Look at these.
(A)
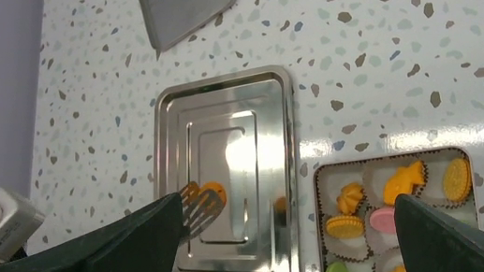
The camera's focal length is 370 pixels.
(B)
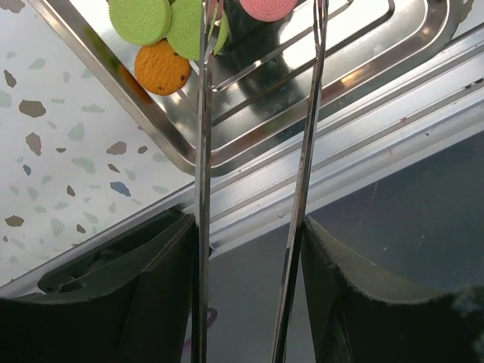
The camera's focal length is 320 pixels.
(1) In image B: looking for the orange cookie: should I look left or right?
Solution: left
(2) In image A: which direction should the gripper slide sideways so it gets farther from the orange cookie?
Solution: left
